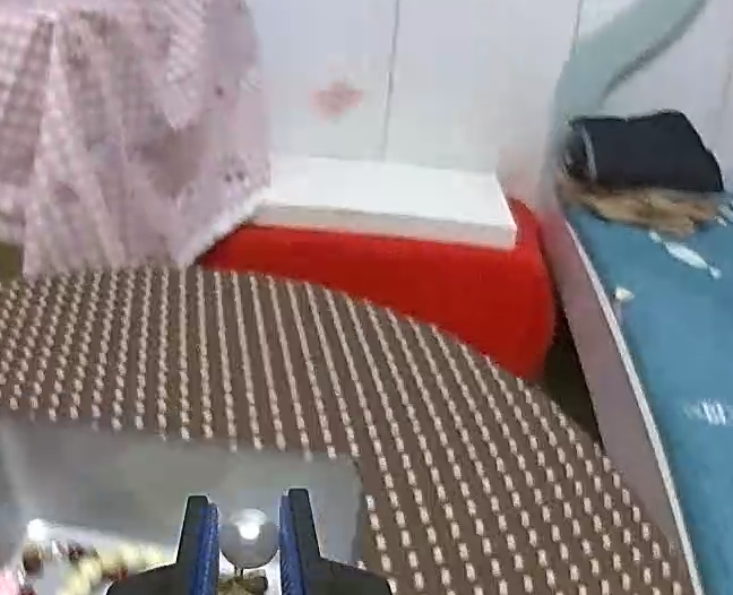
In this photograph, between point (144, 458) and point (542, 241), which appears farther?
point (542, 241)

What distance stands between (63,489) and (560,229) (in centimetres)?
131.1

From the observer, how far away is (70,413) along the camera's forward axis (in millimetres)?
370

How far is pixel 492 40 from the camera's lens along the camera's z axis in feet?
4.902

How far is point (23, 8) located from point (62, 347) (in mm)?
688

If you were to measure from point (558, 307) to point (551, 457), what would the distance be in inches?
43.96

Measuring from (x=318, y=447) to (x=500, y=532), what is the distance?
0.107 meters

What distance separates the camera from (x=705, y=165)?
1318 millimetres

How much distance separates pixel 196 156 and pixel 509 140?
759 millimetres

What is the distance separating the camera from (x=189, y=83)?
1.160m

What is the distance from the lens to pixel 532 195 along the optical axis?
1.681 m

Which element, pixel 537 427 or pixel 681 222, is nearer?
pixel 537 427

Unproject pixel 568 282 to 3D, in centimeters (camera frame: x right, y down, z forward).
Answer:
(40.5, -3.5, 136.1)

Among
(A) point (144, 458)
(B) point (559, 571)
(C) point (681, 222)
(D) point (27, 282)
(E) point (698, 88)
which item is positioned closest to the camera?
(A) point (144, 458)

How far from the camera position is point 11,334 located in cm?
42.6

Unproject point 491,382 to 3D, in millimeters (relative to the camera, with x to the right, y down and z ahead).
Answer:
(79, 52, 431)

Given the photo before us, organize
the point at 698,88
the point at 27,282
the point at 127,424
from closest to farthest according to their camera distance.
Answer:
the point at 127,424
the point at 27,282
the point at 698,88

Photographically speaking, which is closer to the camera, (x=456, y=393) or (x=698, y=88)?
(x=456, y=393)

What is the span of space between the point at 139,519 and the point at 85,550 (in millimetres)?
31

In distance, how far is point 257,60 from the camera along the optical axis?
1.423 meters

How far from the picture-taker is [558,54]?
149.8 centimetres

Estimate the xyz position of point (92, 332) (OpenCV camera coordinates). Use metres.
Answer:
(-0.179, 0.021, 0.435)

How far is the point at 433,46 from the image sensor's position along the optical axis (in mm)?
1513
